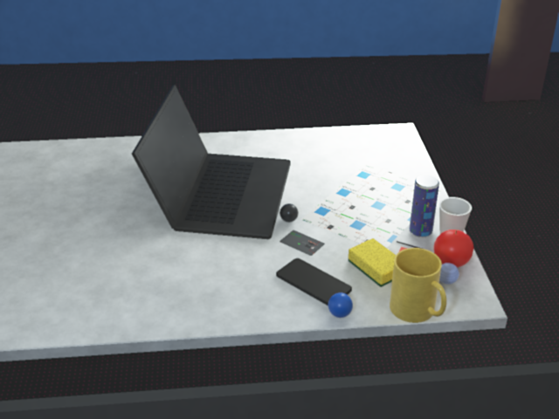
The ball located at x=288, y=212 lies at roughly 170 centimeters from the camera.
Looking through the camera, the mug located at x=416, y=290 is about 141 centimeters away.
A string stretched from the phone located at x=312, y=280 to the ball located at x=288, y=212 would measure 21 centimeters.
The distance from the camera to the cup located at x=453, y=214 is 161 centimeters.
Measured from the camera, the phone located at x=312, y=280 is 155 centimeters away.
